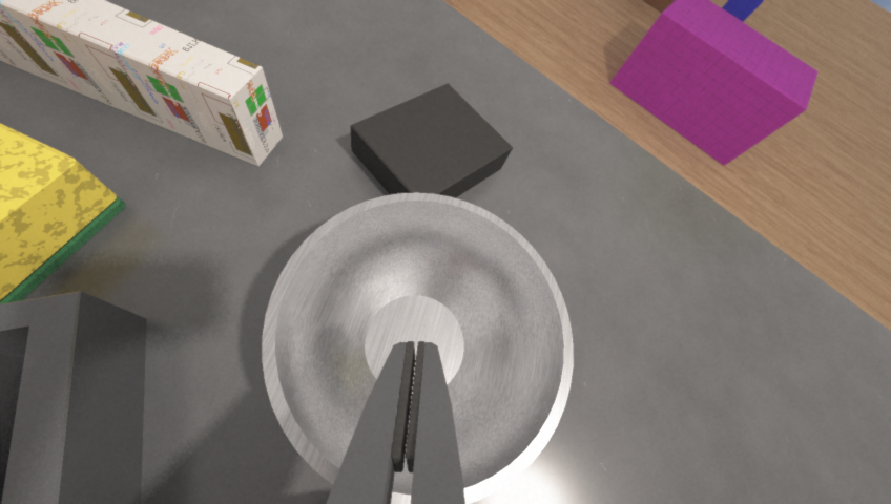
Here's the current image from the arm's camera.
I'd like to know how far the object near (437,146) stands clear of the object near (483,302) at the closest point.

1.4 centimeters

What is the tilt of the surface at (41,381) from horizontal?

0 degrees

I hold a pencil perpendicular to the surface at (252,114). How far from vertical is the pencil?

90 degrees

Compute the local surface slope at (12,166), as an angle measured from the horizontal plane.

0 degrees

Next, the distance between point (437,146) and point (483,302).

9.3 centimeters

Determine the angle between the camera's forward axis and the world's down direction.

28 degrees

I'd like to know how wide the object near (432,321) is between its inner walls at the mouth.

10.7 centimeters

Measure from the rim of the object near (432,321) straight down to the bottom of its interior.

4.4 centimeters

